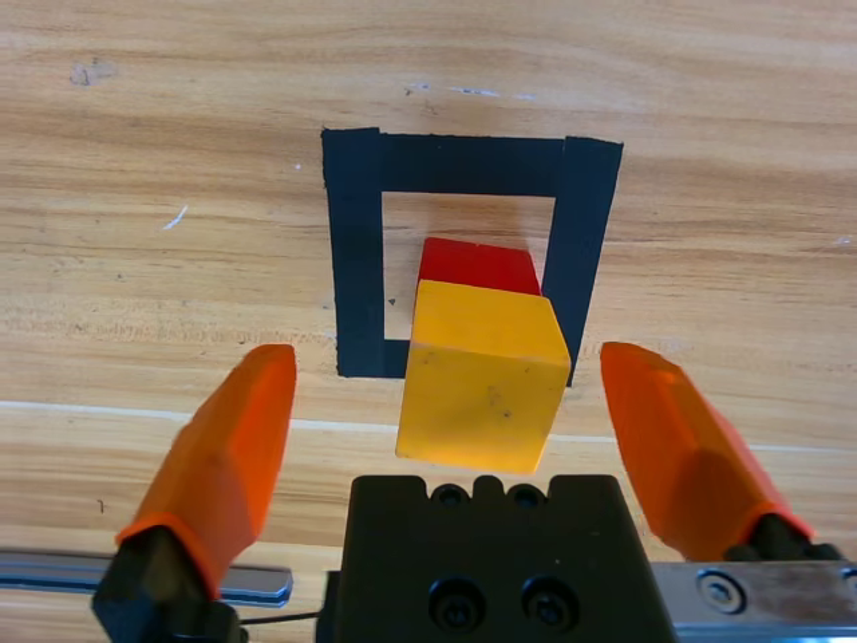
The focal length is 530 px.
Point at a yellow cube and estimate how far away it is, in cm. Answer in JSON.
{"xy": [489, 362], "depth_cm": 13.0}
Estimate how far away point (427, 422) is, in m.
0.141
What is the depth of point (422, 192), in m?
0.189
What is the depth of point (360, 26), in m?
0.163
